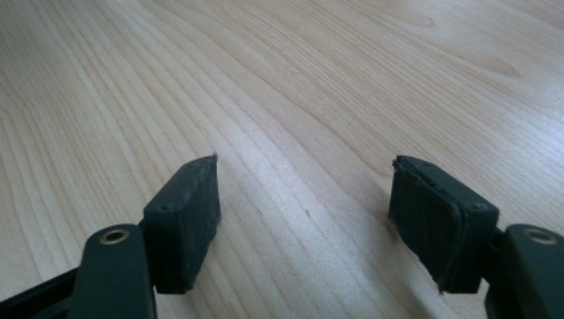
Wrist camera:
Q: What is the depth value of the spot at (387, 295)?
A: 9.2 centimetres.
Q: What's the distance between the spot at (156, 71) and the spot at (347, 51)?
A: 9.8 centimetres.
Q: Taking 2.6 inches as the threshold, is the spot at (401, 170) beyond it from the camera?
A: Yes.
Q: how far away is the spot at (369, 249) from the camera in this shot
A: 10.0 centimetres.
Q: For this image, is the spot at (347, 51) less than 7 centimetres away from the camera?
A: No.
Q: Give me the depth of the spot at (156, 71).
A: 14.3 centimetres.
